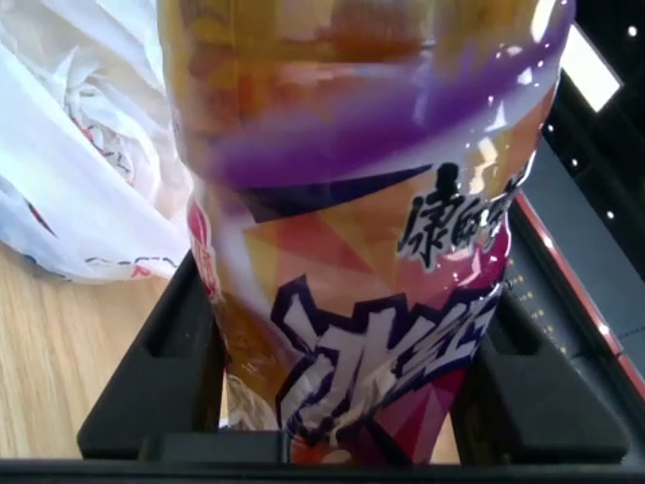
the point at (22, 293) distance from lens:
214 millimeters
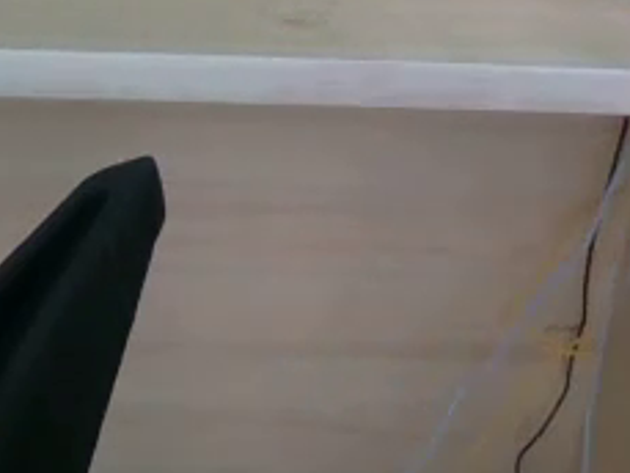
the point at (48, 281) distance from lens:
108 millimeters
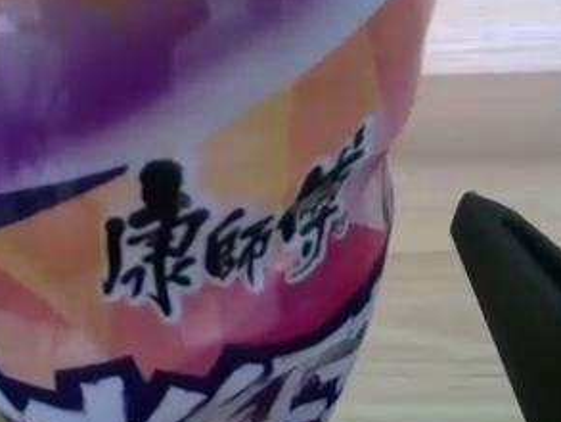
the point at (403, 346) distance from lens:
249 millimeters
